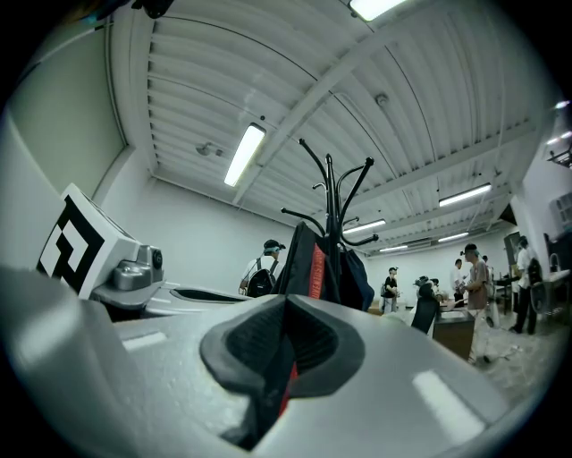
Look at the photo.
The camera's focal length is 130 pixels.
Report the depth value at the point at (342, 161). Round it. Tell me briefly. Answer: The camera is 1.8 m from the point at (342, 161).
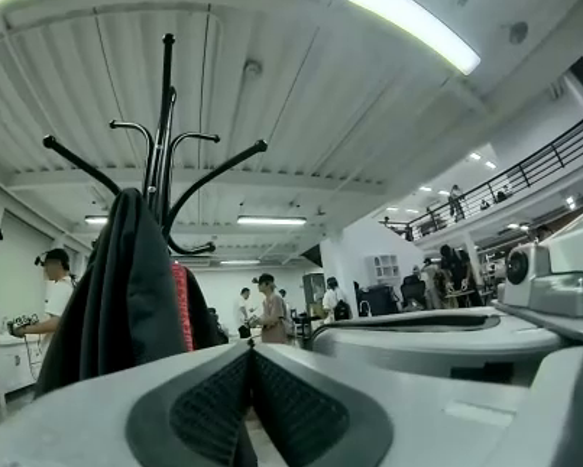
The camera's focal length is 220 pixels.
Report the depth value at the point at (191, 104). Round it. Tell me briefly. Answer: The camera is 1.6 m from the point at (191, 104).
